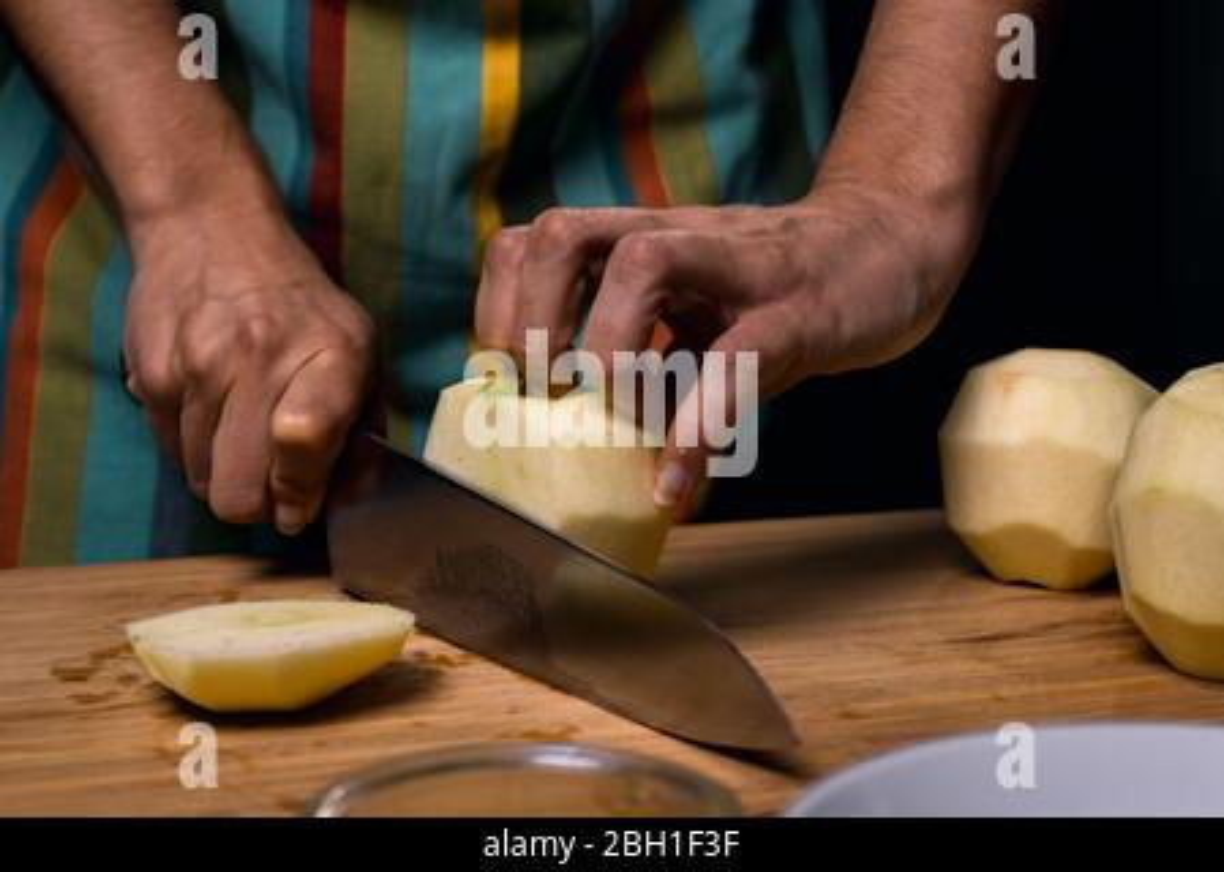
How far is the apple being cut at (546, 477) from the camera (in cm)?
56.5
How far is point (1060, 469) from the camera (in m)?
0.61
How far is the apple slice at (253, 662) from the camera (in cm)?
51.2
